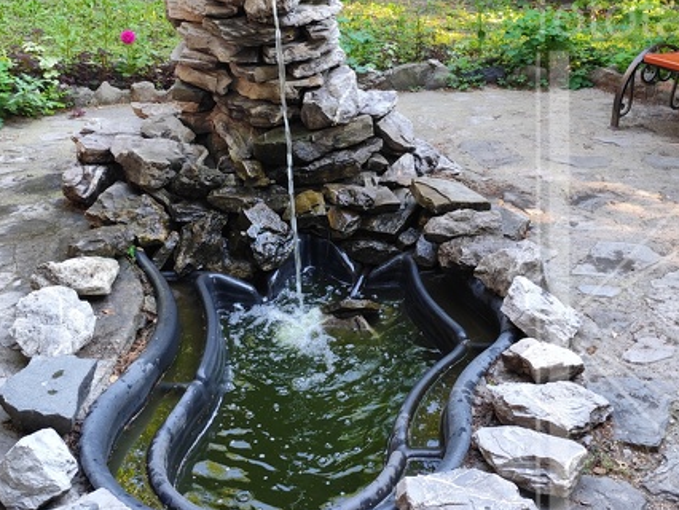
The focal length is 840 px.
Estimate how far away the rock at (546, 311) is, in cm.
299.5
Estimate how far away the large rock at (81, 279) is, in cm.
324.4
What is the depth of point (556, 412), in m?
2.441
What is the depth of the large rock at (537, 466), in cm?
225.9
